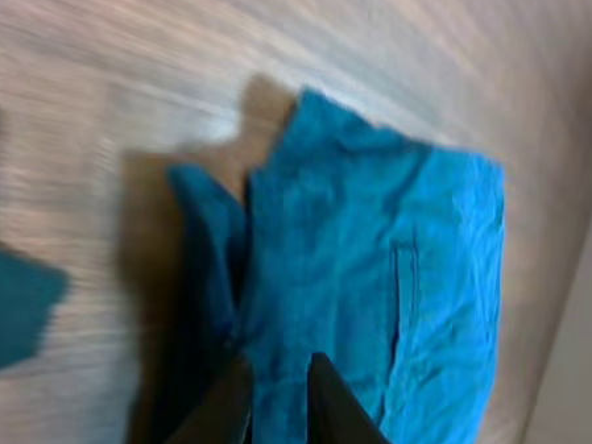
Looking at this photo, what's the depth of the point at (369, 381)? (in inches) A rough figure will do. Format: JSON
=> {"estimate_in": 8}
Which is nearer to the camera, would you say: the point at (13, 70) or the point at (266, 269)? Format: JSON
=> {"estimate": "point at (13, 70)"}
What's the camera depth reading for the point at (153, 369)? (in inches) A rough figure will do. Format: JSON
=> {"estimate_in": 8}
How long would a straight line from the point at (369, 381) to the point at (309, 258) be? (in inches) A rough figure will do. Format: JSON
=> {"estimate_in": 3}
Camera distance of the point at (361, 276)? (in inches) A rough figure will do. Format: JSON
=> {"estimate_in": 8}
Measured from the camera, is the point at (309, 258) farther than the point at (462, 84)? Format: JSON
=> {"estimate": false}
